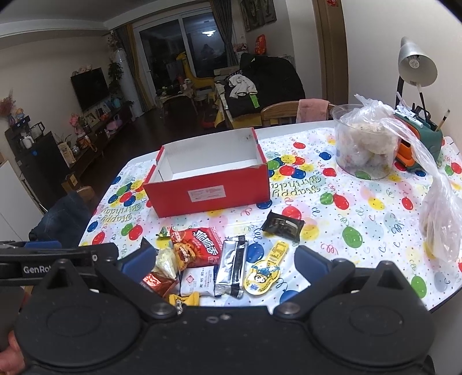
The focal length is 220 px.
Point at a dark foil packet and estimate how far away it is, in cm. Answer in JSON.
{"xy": [281, 226], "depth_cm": 41.0}
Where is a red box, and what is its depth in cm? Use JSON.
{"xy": [207, 158], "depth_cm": 65.6}
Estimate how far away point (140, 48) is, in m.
3.805
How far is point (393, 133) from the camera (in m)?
0.362
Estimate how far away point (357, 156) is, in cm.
48.5
